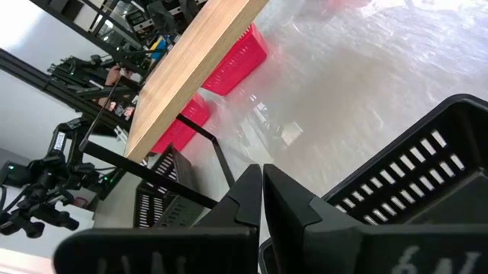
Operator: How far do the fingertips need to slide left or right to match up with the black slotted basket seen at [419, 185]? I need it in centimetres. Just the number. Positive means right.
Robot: 10.8
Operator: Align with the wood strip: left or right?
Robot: left
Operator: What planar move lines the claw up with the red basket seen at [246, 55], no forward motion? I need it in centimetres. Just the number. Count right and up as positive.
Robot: [-1.1, 3.5]
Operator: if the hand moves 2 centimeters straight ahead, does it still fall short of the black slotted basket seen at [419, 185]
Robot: yes
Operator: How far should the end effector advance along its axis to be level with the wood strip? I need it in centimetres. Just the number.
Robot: 10.7
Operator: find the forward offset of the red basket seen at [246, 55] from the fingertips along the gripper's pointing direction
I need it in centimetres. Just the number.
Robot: 39.2
